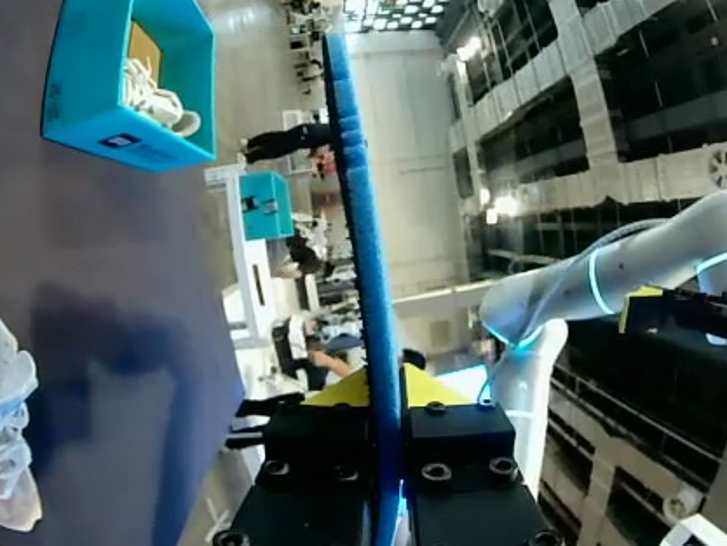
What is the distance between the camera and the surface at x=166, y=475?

It's 0.51 m away.

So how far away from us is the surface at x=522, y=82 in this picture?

I'd say 6.27 m.

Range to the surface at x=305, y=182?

The depth is 7.73 m.

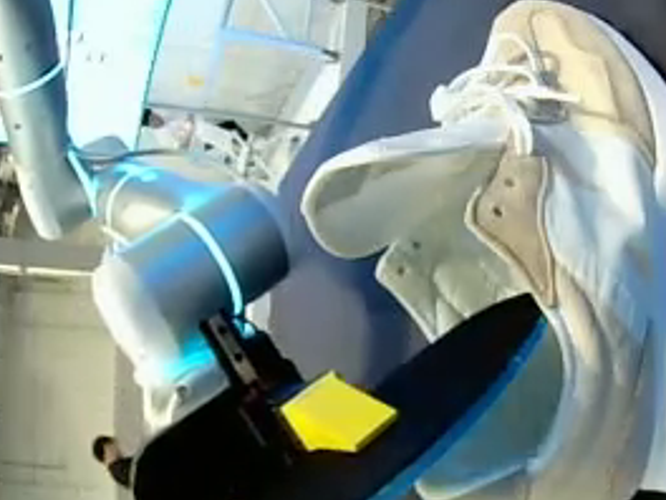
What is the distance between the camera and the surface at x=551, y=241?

It's 0.18 m away.

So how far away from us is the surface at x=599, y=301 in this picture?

I'd say 0.17 m.

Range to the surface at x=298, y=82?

The depth is 4.12 m.

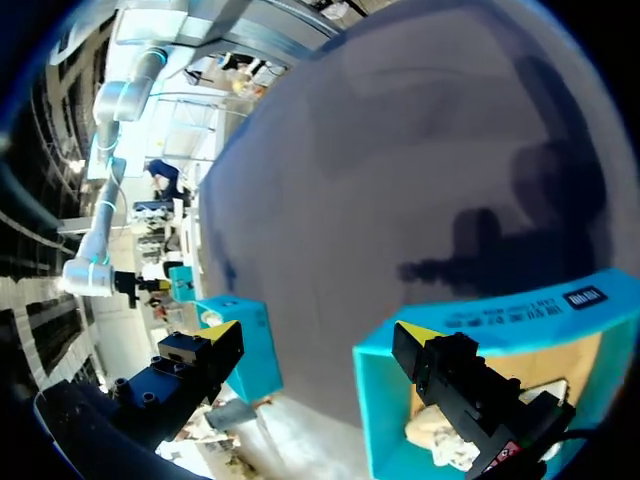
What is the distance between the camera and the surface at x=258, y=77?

It's 1.70 m away.

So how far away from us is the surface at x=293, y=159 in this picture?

I'd say 0.46 m.

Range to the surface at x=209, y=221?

The depth is 0.92 m.

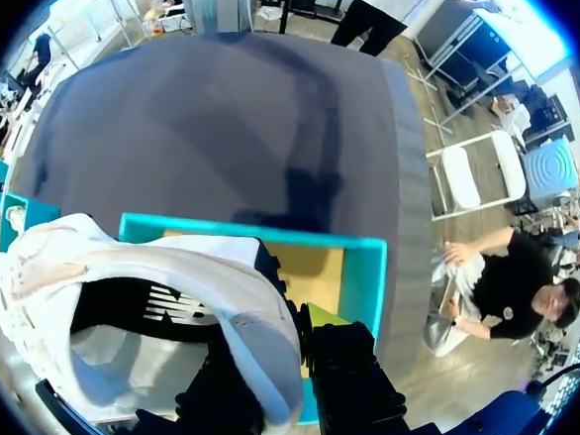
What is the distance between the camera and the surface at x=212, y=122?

It's 0.41 m away.

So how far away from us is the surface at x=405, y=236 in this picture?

I'd say 0.43 m.

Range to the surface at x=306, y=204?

The depth is 0.40 m.

